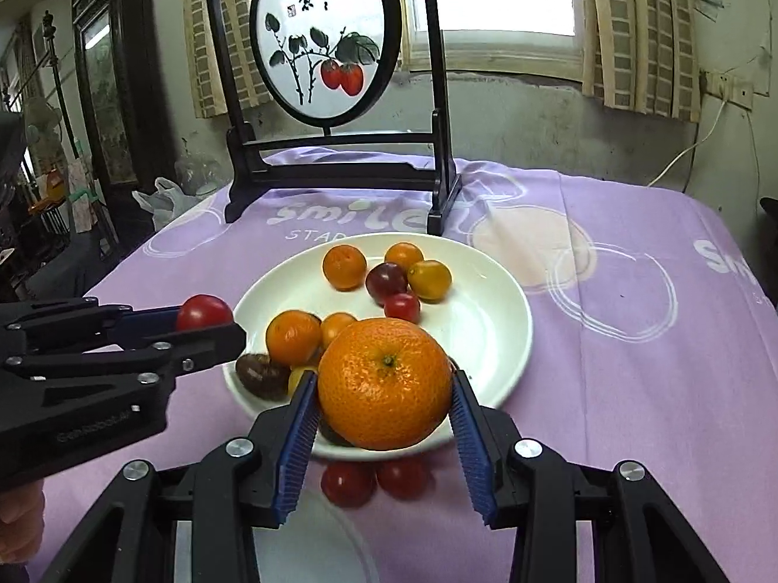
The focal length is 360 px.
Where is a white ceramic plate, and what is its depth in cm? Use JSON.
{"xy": [482, 324], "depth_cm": 30.2}
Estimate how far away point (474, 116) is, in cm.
96.4
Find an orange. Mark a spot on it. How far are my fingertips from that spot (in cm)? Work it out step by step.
Where the fingertips would meet: at (388, 387), depth ≈ 12.9 cm
Orange: at (384, 374), depth ≈ 10.3 cm
Forward = object depth - fingertip depth = 10.3 - 12.9 = -2.6 cm
Right of the fingertips ≈ -0.1 cm
Down from the fingertips ≈ -1.1 cm
Distance = sqrt(forward^2 + right^2 + down^2) = sqrt((-2.6)^2 + (-0.1)^2 + (-1.1)^2) = 2.8 cm
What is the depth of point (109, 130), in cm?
120.4
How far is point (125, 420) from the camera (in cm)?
7.7
